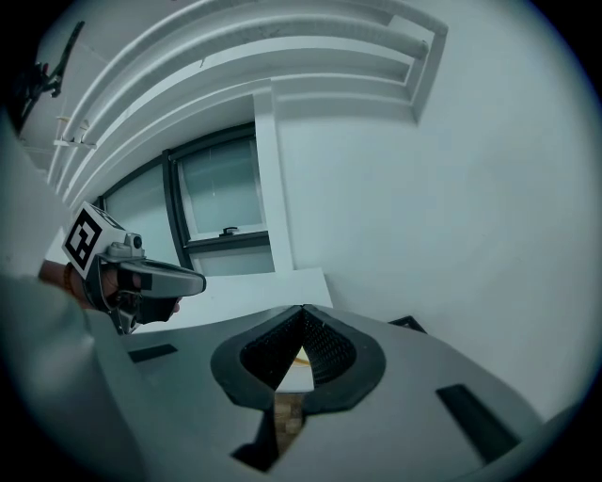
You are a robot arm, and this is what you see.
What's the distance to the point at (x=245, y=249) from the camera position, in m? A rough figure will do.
1.11 meters
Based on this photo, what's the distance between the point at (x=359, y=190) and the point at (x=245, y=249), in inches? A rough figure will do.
37 inches
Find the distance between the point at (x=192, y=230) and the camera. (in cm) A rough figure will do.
108 centimeters
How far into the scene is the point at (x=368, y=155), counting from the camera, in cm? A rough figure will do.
67 centimeters
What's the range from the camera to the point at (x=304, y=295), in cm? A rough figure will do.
56 centimeters
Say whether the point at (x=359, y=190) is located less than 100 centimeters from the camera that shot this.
yes
